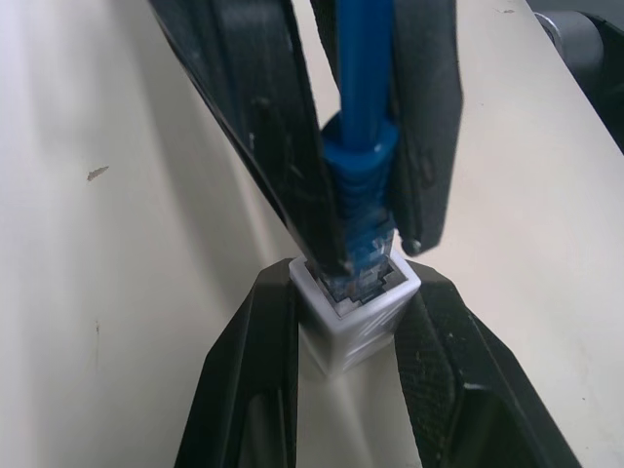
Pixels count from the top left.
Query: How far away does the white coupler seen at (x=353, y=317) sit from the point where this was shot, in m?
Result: 0.072 m
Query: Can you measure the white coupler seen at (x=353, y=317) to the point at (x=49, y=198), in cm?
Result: 10.6 cm
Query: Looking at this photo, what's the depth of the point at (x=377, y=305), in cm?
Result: 7.2 cm
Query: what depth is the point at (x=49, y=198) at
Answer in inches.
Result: 4.7 in
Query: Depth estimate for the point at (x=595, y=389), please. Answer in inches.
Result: 4.0 in
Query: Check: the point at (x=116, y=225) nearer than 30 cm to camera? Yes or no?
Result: yes
